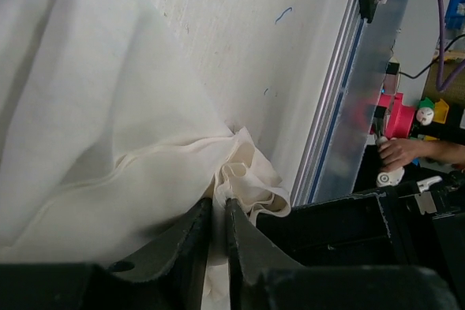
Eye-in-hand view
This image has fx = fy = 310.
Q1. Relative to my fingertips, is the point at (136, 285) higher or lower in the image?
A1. lower

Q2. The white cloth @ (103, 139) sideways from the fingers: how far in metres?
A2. left 0.03

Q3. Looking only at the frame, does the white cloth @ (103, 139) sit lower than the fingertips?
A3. no

